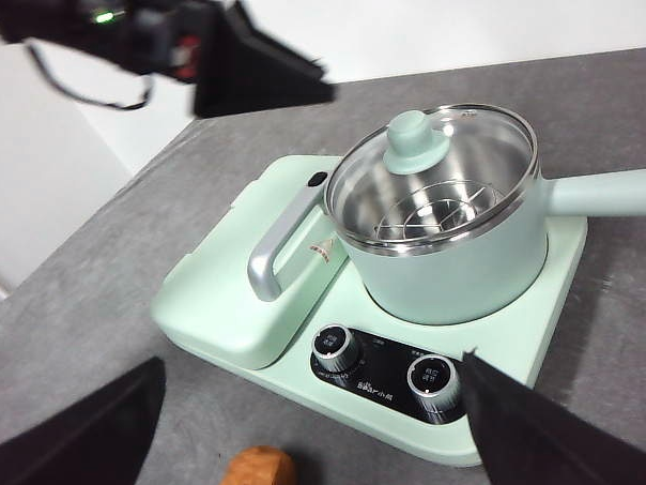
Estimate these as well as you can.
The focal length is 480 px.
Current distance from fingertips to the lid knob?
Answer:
approximately 0.247 m
